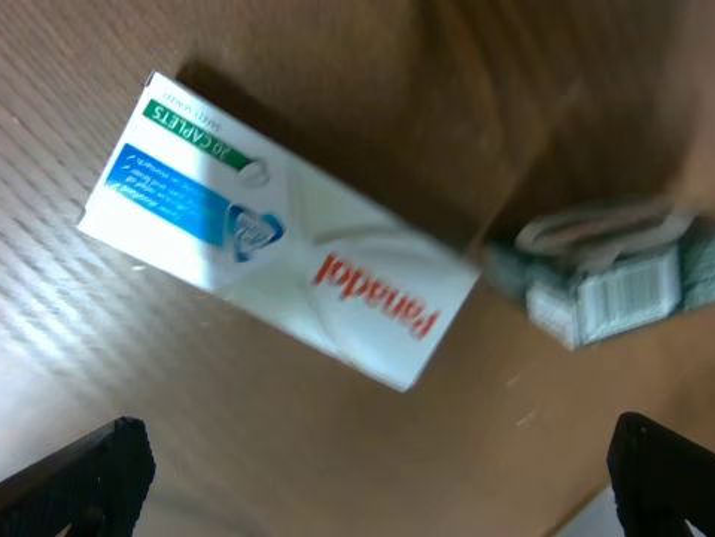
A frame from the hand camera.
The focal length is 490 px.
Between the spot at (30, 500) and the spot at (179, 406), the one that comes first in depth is the spot at (30, 500).
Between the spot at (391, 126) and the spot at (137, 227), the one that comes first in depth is the spot at (137, 227).
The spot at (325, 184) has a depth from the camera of 15.5 cm.
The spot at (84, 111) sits 15.6 cm from the camera.
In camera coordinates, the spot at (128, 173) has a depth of 13.9 cm.
